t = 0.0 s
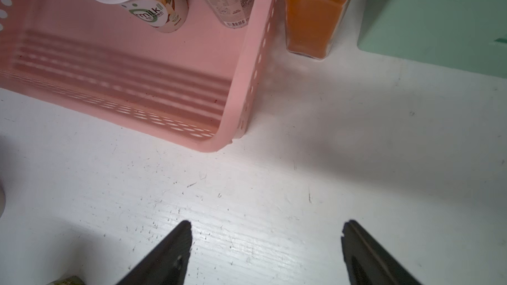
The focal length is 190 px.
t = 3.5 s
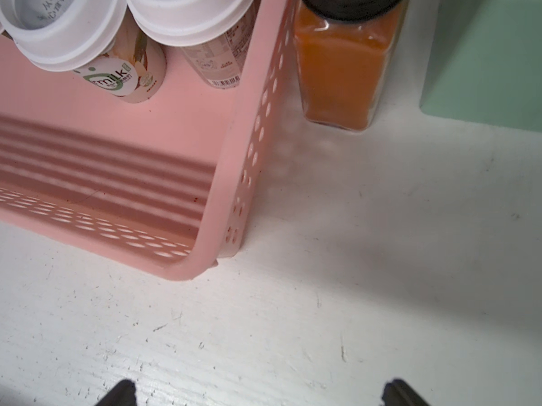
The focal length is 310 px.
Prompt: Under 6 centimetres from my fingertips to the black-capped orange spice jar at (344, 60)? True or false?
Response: False

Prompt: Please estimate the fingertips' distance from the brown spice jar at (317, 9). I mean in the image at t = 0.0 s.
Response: 13.0 centimetres

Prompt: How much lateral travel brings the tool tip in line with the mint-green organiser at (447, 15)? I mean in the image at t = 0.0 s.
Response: Right 12.0 centimetres

